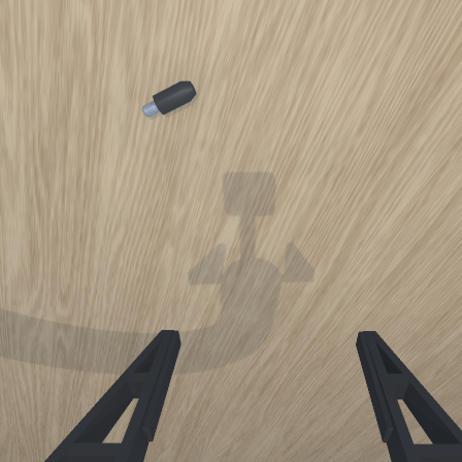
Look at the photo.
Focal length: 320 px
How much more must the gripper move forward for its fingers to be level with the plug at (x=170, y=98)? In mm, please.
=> 208
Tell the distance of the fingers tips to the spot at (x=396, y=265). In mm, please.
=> 360
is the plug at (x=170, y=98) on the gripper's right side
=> no
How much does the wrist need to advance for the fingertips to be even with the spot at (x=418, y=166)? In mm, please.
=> 260
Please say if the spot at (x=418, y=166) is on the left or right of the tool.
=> right
